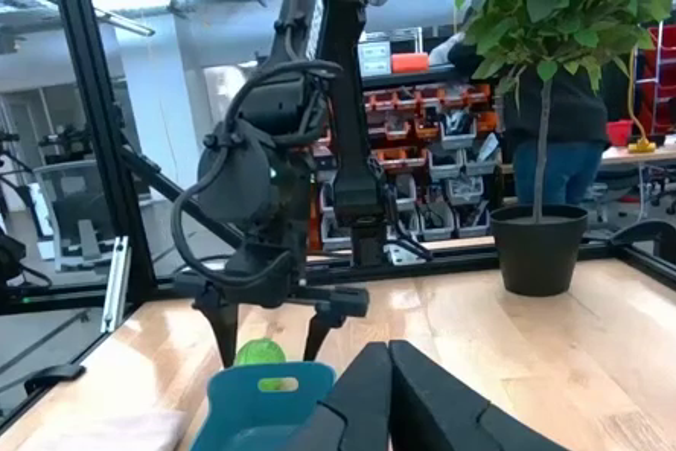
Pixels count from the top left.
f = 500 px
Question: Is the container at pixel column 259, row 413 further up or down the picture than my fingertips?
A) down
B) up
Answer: A)

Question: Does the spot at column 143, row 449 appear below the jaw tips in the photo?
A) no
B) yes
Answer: B)

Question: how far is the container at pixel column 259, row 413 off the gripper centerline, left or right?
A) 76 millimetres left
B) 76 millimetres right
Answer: A)

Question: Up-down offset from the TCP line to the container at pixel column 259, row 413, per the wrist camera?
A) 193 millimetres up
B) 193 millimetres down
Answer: B)

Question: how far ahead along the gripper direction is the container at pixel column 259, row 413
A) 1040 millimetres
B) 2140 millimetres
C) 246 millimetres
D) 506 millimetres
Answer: C)

